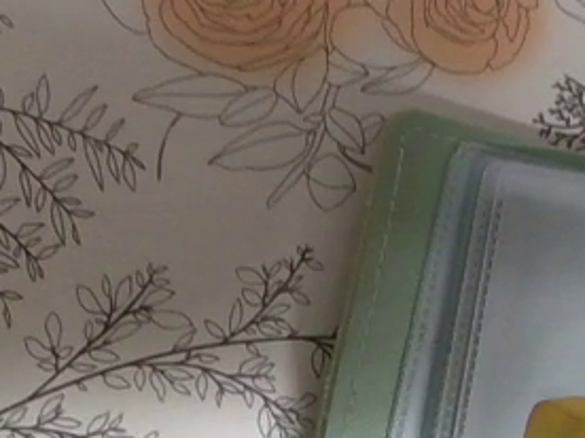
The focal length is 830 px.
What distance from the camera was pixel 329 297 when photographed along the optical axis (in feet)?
0.492

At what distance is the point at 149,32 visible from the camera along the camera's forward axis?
0.464ft

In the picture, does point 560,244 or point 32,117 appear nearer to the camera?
point 32,117

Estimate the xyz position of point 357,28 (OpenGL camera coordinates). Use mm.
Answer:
(11, 35, -151)

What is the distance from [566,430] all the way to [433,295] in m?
0.058

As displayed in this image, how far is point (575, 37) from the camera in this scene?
16.1 cm

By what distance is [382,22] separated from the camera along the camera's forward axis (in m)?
0.152

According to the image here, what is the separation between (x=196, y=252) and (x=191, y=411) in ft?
0.089

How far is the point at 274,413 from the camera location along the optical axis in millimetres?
148

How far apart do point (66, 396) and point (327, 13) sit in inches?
3.20

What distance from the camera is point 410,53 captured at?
0.503 feet

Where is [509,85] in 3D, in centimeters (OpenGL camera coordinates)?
(3.9, 2.5, -15.8)

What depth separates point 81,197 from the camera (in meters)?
0.139

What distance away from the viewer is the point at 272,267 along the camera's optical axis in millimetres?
147

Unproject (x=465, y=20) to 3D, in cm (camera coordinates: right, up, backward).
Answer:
(3.1, 3.7, -15.6)

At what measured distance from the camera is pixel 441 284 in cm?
15.5

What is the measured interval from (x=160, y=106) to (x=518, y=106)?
0.217 feet

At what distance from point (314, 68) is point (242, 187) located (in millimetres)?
25

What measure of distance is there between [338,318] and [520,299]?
1.32 inches
